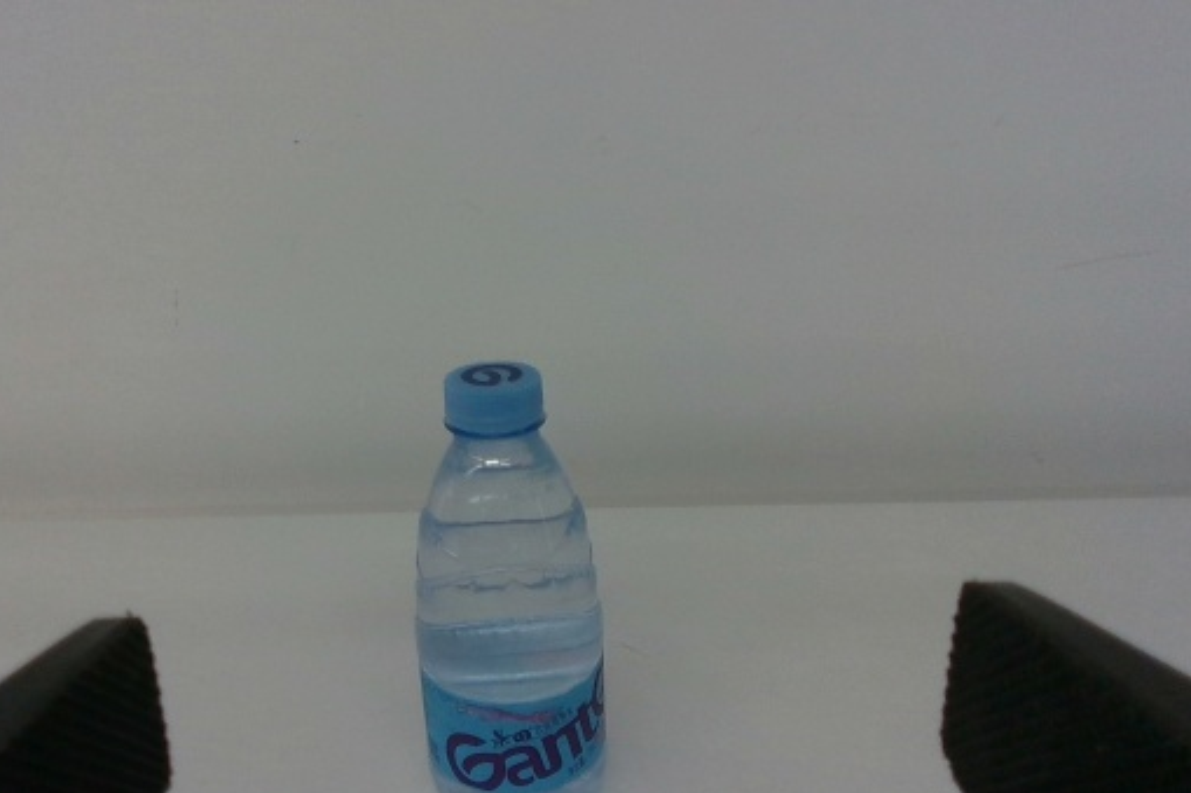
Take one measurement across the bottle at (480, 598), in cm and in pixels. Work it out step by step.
Actual span ≈ 5.8 cm
Edge pixels: (418, 601), (596, 594)
Span in the image = √((596 - 418)² + (601 - 594)²) = 178 px
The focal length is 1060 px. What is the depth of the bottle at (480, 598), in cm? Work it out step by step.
Depth = focal length × actual span / span in the image = 1060 × 5.8 / 178 = 34.5 cm
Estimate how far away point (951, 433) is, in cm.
64.7
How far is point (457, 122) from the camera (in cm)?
57.7
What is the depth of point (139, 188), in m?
0.596
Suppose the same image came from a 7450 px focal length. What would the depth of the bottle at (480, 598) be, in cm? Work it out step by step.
Depth = focal length × actual span / span in the image = 7450 × 5.8 / 178 = 242.8 cm
